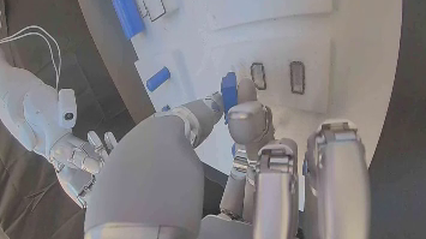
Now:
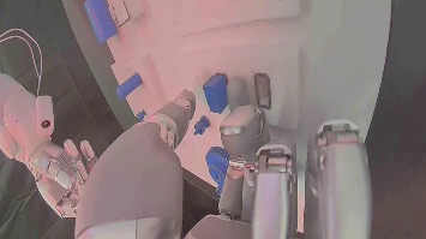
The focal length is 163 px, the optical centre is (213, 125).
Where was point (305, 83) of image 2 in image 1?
[334, 71]
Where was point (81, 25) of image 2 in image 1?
[100, 25]
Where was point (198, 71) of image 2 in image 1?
[234, 62]
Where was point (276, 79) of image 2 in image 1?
[310, 67]
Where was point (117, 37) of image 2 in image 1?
[143, 34]
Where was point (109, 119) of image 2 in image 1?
[125, 119]
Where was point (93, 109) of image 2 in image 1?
[107, 110]
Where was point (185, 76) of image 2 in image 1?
[219, 68]
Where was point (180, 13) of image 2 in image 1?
[220, 8]
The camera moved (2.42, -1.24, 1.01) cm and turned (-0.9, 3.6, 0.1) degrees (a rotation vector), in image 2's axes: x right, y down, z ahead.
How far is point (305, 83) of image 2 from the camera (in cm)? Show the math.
Match in image 1: (334, 71)
Lens distortion: too large to triangulate
Depth by eye ~ 9.5 cm
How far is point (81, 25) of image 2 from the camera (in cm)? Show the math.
Match in image 1: (100, 25)
Lens distortion: too large to triangulate
Depth by eye ~ 35.2 cm
